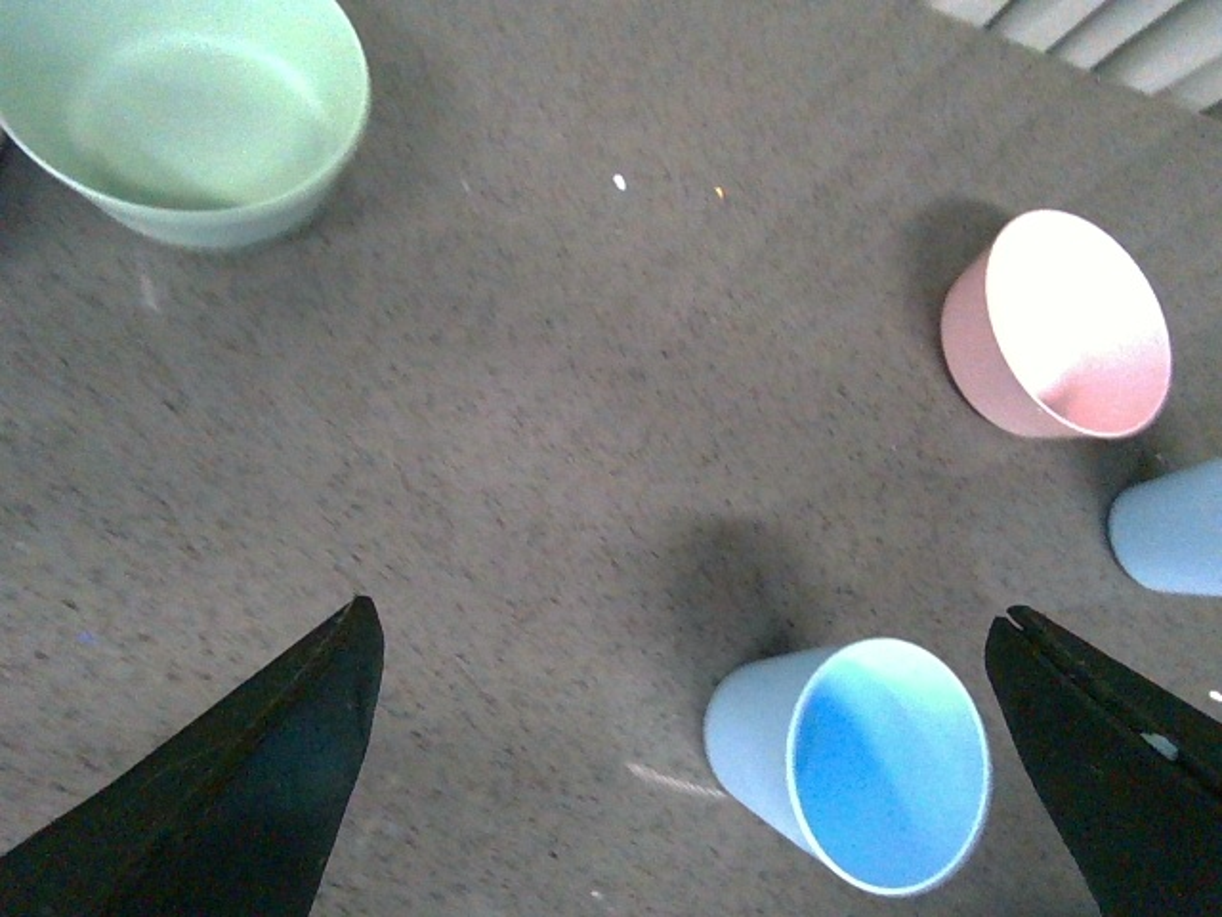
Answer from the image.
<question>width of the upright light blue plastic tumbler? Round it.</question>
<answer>3 inches.</answer>
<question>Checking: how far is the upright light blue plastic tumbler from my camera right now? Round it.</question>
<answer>11 inches.</answer>
